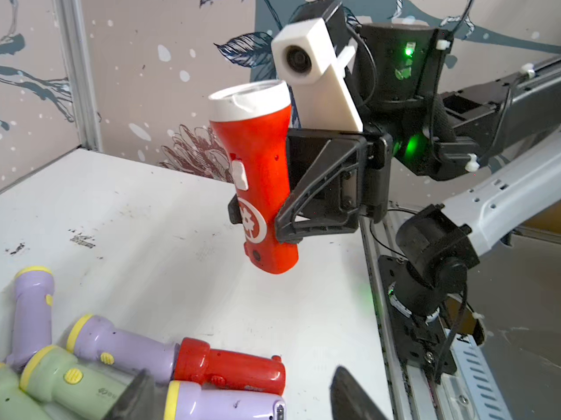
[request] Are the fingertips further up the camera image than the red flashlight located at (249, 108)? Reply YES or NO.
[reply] NO
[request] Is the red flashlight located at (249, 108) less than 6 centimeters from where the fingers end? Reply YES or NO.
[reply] NO
